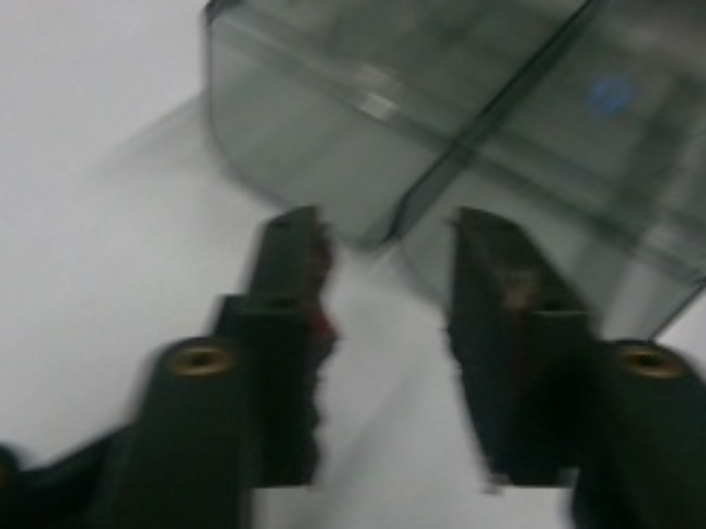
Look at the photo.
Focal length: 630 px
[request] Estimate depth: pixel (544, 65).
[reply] 21.6 cm
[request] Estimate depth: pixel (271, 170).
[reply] 16.8 cm
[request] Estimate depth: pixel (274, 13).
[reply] 16.7 cm
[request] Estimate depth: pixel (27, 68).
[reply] 19.4 cm
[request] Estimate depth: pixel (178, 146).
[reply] 18.3 cm
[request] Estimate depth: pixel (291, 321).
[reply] 7.7 cm
